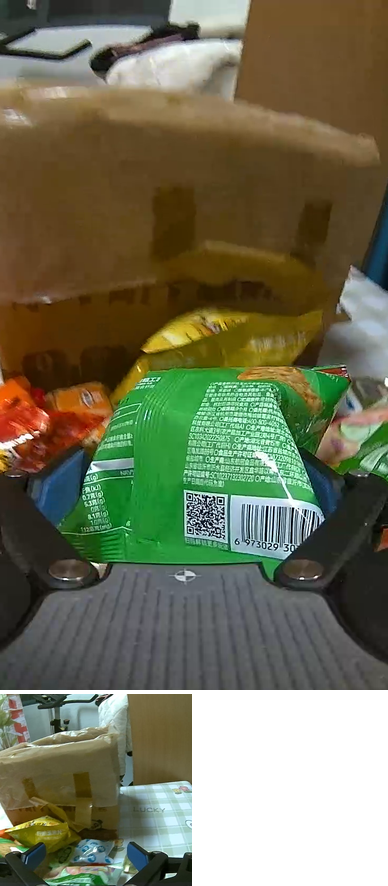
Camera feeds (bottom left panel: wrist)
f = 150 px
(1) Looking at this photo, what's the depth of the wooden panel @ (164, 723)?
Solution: Approximately 514 millimeters
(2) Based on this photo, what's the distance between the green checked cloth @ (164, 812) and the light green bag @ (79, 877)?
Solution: Approximately 314 millimeters
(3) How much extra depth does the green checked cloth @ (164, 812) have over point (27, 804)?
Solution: Approximately 79 millimeters
